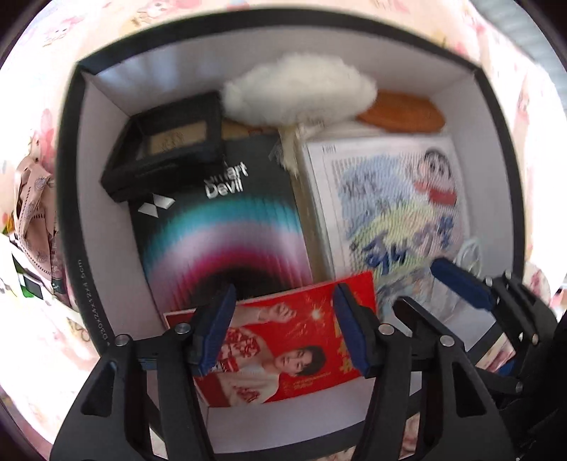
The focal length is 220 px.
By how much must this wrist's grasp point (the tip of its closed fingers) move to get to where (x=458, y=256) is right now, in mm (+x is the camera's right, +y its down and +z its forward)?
(149, -14, 6)

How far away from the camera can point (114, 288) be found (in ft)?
0.272

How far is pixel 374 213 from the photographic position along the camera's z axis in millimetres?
122

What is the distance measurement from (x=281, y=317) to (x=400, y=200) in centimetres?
10.3

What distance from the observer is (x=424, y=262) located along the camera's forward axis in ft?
0.432

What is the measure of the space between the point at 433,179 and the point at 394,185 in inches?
1.63

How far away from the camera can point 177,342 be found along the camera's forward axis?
6.5 cm

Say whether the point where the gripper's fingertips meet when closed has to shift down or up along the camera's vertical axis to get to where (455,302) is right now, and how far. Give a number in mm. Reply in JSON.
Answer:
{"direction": "down", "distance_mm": 25}

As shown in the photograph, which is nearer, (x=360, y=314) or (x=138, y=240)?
(x=360, y=314)

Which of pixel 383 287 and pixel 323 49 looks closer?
pixel 323 49

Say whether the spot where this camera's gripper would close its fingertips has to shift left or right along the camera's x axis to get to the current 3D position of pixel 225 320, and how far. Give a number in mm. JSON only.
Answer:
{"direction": "left", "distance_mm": 26}

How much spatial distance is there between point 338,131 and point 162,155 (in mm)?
100

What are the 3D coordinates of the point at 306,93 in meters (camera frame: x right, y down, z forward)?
(0.012, -0.064, 0.087)

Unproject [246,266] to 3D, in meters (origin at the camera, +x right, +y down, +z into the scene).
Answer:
(-0.020, 0.020, 0.120)

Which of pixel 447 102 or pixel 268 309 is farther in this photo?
pixel 447 102

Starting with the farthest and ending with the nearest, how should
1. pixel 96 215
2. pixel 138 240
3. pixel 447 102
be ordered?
1. pixel 447 102
2. pixel 138 240
3. pixel 96 215

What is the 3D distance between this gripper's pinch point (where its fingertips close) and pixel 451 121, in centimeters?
21.8

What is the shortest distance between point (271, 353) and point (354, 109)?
155 mm

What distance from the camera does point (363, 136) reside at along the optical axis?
12.1 cm

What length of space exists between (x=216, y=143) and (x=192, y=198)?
0.117 ft

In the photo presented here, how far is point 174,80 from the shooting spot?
0.279 feet

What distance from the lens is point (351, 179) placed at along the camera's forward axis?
119 millimetres

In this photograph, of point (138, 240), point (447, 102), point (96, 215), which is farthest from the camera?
point (447, 102)

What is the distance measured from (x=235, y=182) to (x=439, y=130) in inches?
6.77

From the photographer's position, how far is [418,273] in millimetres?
131

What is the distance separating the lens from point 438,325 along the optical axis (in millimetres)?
68

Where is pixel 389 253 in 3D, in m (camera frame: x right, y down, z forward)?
(0.069, 0.014, 0.126)
